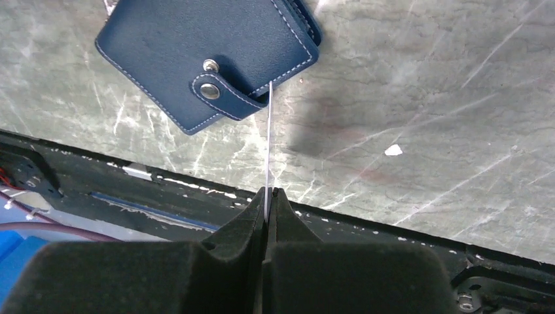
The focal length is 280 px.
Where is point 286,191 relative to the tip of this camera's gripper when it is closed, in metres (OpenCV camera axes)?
(0.009, 0.009, 0.073)

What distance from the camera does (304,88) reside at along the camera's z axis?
0.16 metres

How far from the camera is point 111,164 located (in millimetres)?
265

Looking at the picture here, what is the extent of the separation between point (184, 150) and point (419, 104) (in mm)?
169

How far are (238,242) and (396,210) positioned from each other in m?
0.16

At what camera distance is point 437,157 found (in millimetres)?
164

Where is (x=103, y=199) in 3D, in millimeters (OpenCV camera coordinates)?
(-198, 49, 311)

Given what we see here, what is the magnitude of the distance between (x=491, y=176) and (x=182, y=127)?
7.43 inches

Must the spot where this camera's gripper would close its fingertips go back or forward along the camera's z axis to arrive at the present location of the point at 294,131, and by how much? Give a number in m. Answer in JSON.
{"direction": "forward", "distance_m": 0.030}

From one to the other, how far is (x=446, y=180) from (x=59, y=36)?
26.0 cm

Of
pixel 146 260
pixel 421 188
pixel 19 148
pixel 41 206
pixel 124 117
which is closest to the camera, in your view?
pixel 146 260

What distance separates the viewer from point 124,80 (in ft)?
0.62

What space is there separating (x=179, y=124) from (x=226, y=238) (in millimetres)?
120

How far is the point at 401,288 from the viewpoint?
0.097 feet

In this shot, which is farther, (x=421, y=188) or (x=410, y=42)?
(x=421, y=188)

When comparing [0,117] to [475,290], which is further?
[0,117]

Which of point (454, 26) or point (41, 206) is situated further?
point (41, 206)

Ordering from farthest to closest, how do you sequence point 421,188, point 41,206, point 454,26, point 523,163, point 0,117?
point 41,206 > point 0,117 > point 421,188 > point 523,163 > point 454,26

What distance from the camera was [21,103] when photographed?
0.24 metres

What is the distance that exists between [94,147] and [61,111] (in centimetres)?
3.9

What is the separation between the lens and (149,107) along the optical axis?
0.20 metres

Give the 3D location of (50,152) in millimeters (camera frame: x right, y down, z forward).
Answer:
(-231, -4, 280)

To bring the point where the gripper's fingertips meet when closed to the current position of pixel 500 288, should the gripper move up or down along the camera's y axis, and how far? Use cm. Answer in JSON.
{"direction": "down", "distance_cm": 8.6}

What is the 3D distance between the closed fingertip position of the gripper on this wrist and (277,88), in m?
0.06

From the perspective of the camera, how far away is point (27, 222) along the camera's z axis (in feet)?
1.40

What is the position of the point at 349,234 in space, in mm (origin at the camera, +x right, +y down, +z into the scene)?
(56, 65, 235)

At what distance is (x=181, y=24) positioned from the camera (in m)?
0.14
